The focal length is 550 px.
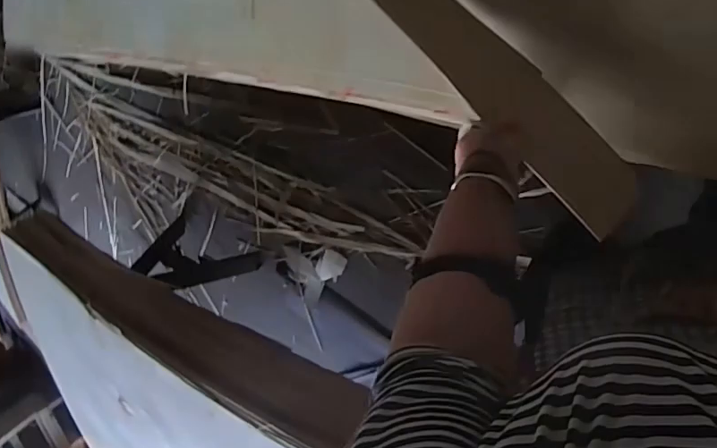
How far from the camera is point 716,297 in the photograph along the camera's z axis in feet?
1.678

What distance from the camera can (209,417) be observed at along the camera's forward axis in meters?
1.157

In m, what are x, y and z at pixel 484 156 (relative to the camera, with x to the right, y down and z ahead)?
(0.121, -0.065, 0.521)

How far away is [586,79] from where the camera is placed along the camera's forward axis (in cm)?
55.4

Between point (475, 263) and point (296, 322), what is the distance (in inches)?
62.01

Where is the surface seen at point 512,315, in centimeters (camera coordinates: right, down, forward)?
(13.0, 7.9, 45.8)

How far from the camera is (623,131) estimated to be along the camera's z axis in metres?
0.545

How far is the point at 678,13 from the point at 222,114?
146.7 centimetres

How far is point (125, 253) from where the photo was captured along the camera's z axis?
8.440 feet

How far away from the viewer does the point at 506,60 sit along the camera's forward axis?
1.941 feet

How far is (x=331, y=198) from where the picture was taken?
160.9 cm

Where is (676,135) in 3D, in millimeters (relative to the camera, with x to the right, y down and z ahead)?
(337, -97, 516)

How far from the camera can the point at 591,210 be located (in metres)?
0.561

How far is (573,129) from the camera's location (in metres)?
0.568
